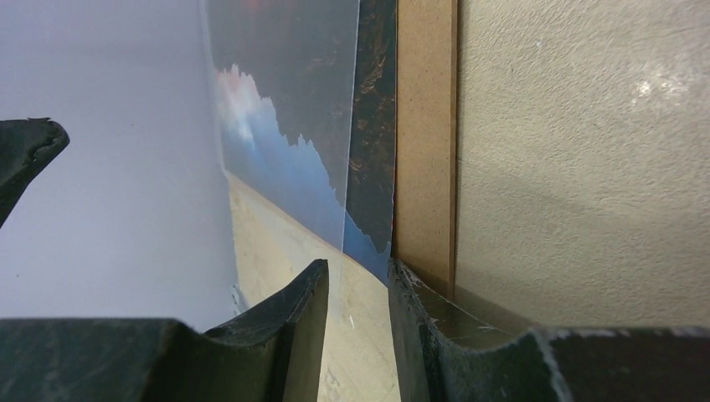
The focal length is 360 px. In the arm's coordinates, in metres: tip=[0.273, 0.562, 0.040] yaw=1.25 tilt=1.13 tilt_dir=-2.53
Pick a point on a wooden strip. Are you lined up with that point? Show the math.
Wooden strip: pixel (424, 184)
Where the gripper would land if lowered straight down: (394, 261)
Offset right in the picture ≈ 0.021 m
Offset up in the picture ≈ 0.036 m
Picture right, in the arm's axes = (cos(yaw), sin(yaw)) = (cos(1.25), sin(1.25)) = (0.315, 0.949)
Picture up, in the arm's axes = (-sin(yaw), cos(yaw)) = (-0.949, 0.315)
Move = offset right × picture right + offset up × picture up = 0.021 × (0.315, 0.949) + 0.036 × (-0.949, 0.315) = (-0.028, 0.031) m
New position = tip + move = (0.273, 0.562) + (-0.028, 0.031) = (0.245, 0.593) m
Distance to move = √((-0.028)² + 0.031²) = 0.042 m
Lined up (within 0.02 m)? 0.042 ≥ 0.02, so no
